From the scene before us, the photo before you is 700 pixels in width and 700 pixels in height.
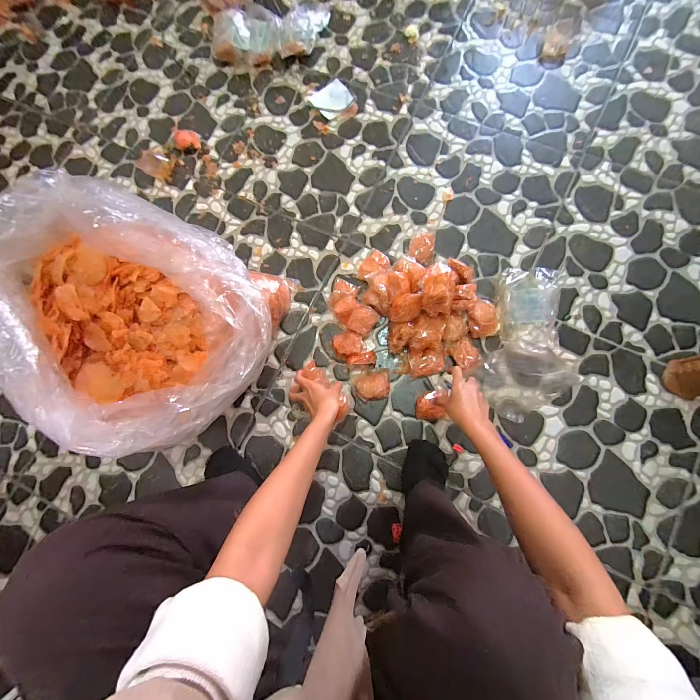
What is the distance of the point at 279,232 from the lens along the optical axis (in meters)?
0.716

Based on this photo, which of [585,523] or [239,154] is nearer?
[585,523]

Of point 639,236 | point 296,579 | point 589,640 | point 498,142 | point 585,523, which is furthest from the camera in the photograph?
point 498,142

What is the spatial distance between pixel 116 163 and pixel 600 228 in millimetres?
1143

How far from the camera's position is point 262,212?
0.730 m

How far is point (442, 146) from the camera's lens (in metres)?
0.708

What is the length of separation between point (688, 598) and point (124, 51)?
1.709 meters

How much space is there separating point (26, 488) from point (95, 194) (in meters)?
0.629

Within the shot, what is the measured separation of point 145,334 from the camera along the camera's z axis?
44.3 centimetres

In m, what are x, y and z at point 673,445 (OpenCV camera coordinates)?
(0.597, 0.177, 0.564)

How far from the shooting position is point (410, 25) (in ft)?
2.463

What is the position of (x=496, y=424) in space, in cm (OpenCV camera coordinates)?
(29.1, 14.8, 60.9)

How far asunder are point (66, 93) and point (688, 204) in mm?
1488

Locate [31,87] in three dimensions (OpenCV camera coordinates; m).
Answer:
(-0.838, -0.690, 0.805)

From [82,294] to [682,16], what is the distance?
131.8 cm

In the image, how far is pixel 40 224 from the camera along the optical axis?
425 mm

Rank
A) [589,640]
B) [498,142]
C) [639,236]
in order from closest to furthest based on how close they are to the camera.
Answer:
1. [589,640]
2. [639,236]
3. [498,142]

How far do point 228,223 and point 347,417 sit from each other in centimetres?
53.5

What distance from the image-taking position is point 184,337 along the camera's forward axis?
0.440 metres

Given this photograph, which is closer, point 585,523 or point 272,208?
point 585,523

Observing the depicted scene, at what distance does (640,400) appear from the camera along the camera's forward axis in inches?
22.93

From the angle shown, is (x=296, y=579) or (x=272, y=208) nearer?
(x=296, y=579)

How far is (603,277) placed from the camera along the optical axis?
0.628 metres
